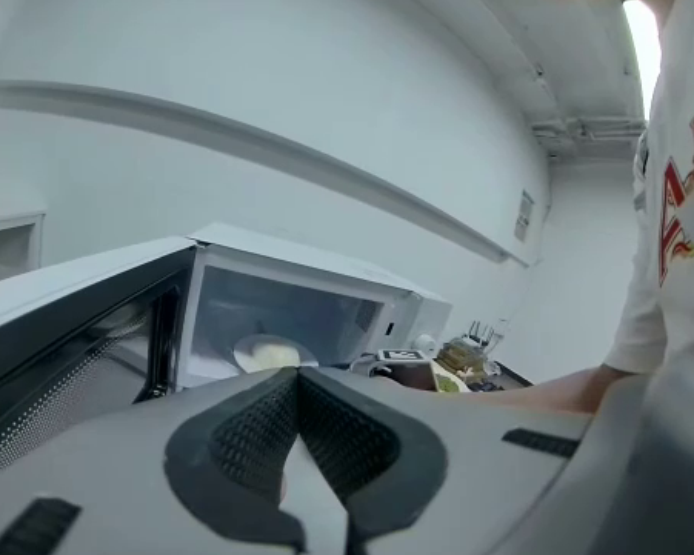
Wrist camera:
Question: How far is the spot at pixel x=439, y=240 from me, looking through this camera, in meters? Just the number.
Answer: 1.977

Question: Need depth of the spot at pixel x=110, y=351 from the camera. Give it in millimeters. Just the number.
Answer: 111

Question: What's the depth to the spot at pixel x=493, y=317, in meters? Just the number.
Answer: 2.877

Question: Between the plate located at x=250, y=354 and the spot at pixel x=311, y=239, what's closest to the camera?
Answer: plate located at x=250, y=354

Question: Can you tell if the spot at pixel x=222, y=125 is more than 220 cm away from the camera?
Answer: No.

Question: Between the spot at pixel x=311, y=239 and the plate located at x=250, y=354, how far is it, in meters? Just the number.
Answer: 1.141

